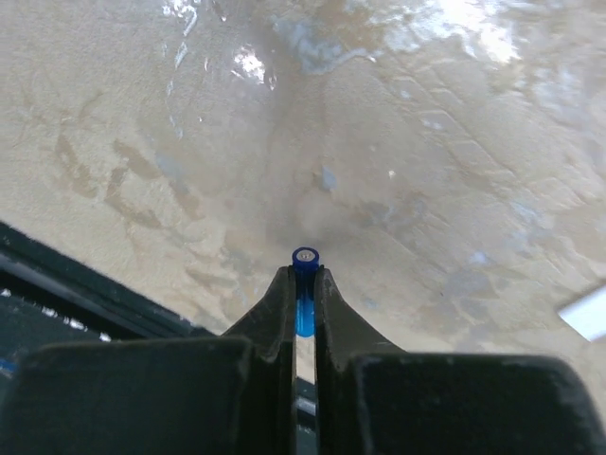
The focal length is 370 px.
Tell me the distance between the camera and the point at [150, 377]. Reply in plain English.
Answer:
Close to 3.2 centimetres.
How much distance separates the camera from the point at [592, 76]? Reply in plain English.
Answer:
It's 11.8 centimetres away.
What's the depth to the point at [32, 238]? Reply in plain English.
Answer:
That's 16.6 centimetres.
